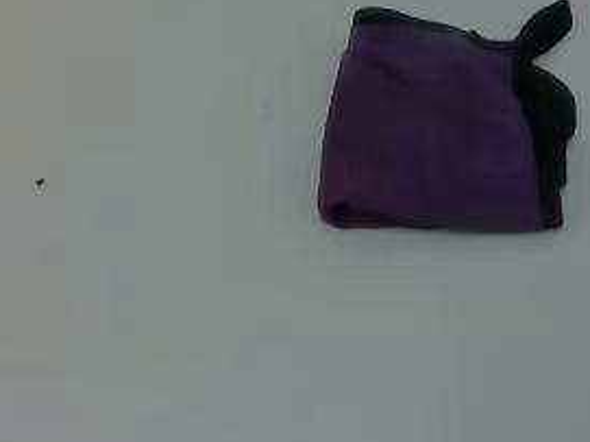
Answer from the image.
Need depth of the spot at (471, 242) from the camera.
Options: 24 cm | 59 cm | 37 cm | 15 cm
59 cm
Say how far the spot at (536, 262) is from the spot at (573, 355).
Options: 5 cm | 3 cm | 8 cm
5 cm
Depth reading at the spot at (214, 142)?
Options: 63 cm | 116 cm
63 cm
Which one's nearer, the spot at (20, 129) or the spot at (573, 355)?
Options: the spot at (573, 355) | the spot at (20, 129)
the spot at (573, 355)
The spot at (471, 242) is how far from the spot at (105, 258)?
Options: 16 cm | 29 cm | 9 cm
16 cm
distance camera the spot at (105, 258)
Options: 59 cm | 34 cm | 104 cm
59 cm
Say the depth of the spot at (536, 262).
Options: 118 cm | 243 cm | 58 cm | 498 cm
58 cm
